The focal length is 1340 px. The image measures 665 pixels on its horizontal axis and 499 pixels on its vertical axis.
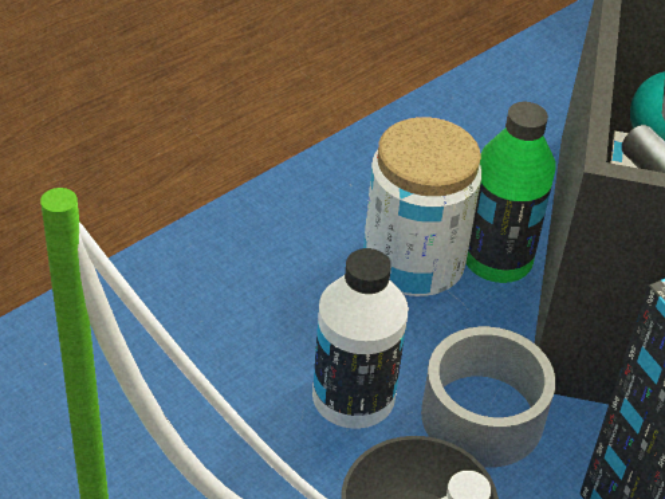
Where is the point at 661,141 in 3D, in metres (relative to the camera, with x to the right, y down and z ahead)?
(0.236, -0.078, 0.950)

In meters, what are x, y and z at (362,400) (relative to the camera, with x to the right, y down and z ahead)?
(0.021, 0.106, 0.941)

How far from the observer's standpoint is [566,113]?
4.044 ft

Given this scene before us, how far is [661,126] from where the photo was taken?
3.426ft

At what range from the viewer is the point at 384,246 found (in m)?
1.03

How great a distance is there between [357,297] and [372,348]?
0.04 meters

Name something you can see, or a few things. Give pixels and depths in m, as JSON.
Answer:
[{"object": "bottle", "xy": [512, 196], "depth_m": 1.008}]

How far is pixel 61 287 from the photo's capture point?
0.50m

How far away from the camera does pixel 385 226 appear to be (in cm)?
101.3

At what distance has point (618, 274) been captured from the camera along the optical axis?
897 mm

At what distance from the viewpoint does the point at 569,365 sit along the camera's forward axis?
97.1 cm

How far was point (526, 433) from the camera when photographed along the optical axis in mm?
929

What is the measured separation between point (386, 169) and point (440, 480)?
0.754ft
